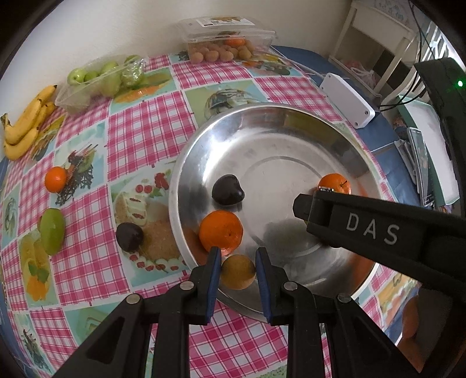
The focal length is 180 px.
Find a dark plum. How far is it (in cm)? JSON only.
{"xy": [227, 190], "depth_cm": 15.8}
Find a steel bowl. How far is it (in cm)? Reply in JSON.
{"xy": [291, 116], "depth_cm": 19.5}
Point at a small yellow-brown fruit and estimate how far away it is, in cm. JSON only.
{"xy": [238, 272], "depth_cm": 10.8}
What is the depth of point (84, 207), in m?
0.16
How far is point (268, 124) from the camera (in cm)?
20.1
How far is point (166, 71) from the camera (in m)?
0.25
